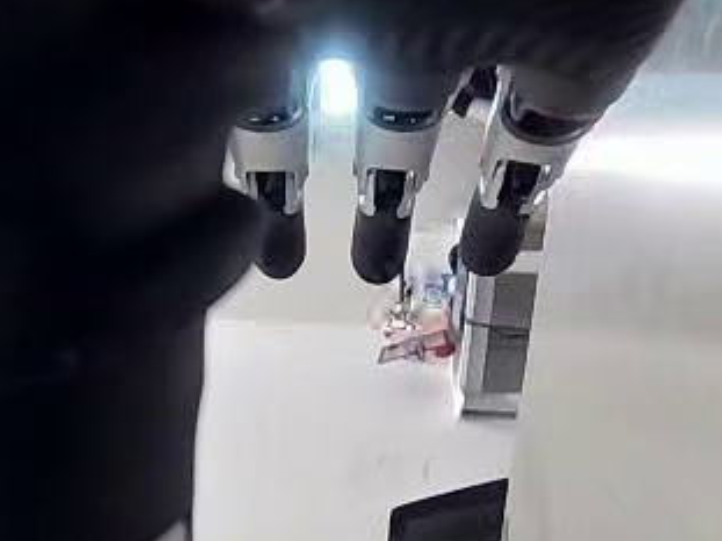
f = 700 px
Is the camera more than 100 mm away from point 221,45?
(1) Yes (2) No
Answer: (2) No
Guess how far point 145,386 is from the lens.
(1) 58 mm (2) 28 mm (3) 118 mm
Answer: (1) 58 mm
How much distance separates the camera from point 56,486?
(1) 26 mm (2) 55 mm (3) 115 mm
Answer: (2) 55 mm
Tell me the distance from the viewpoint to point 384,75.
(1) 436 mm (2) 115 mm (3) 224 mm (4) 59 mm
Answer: (2) 115 mm
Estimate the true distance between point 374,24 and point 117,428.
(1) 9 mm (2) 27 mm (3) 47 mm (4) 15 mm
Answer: (3) 47 mm
